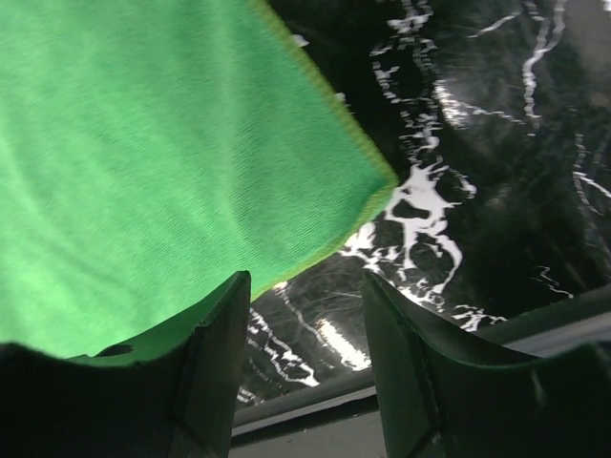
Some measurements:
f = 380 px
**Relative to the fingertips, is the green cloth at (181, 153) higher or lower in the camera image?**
higher

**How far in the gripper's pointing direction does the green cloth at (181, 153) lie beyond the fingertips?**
6.2 centimetres

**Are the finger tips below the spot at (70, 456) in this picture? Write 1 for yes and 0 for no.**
0

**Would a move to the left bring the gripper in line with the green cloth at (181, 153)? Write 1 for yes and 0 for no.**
1

